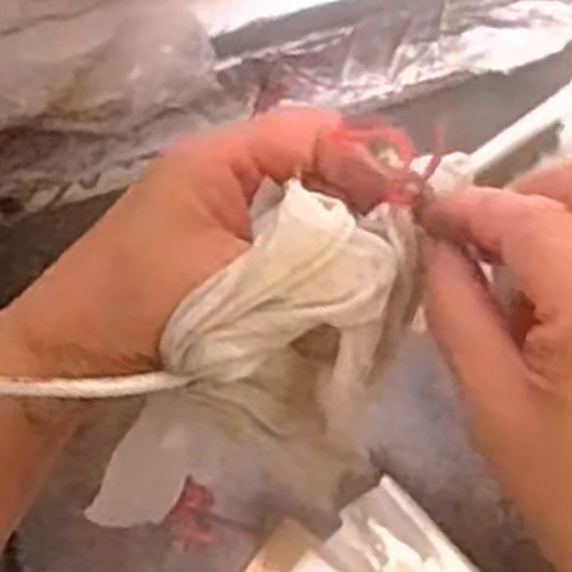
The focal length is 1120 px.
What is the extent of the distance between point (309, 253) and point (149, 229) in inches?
1.91

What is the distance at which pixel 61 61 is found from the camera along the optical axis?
59.8 centimetres

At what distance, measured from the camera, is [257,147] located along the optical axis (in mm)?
337

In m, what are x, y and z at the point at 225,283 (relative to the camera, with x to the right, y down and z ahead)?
(-0.017, -0.001, 0.313)

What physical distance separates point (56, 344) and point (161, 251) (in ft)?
0.136

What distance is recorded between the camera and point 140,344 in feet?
1.066

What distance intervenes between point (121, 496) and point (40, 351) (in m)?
0.077

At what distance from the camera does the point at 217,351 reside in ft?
1.039

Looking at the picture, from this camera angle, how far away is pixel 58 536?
0.797 m

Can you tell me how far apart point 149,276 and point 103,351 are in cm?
2.6

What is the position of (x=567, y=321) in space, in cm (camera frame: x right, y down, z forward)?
(6.8, 0.8, 28.5)

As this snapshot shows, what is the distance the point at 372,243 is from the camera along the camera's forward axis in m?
0.328

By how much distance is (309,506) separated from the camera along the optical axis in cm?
82.9

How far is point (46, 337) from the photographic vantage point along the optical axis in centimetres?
32.8

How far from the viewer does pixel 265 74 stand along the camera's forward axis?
2.051 ft

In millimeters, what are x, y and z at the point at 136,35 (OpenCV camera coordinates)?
(-77, -130, 575)

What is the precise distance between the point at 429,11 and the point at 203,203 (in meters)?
0.353
